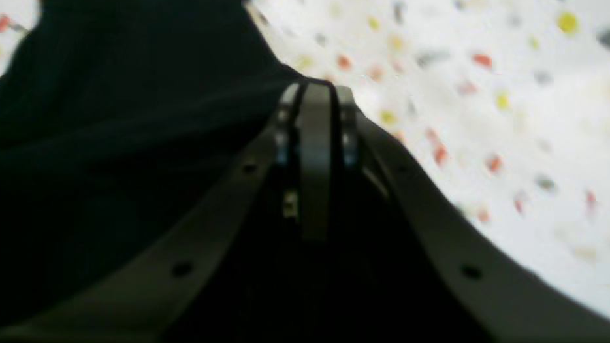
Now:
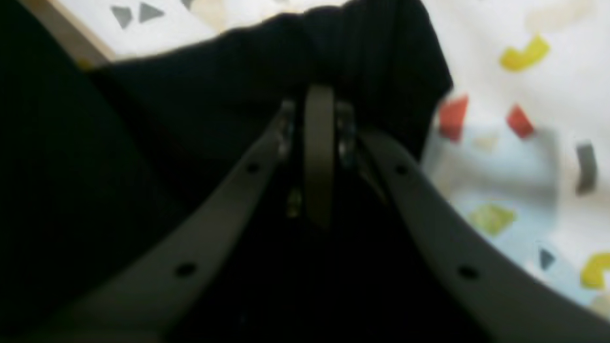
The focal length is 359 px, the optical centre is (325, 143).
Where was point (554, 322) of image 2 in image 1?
on the gripper
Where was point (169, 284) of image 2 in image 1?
on the gripper
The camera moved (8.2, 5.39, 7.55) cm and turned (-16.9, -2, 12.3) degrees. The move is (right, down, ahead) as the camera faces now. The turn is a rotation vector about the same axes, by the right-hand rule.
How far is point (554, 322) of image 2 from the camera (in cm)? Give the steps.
Same point in image 1: it moves with the camera, so can't triangulate
Estimated depth ≈ 4.8 cm
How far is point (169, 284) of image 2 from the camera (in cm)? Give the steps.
Same point in image 1: it moves with the camera, so can't triangulate
Estimated depth ≈ 5.4 cm
